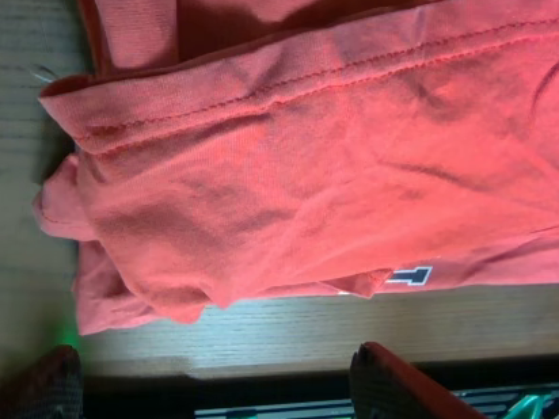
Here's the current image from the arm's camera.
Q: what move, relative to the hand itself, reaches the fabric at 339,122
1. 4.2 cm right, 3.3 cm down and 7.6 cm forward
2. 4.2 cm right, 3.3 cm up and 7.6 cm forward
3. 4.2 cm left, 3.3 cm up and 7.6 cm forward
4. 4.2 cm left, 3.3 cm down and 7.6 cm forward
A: 2. 4.2 cm right, 3.3 cm up and 7.6 cm forward
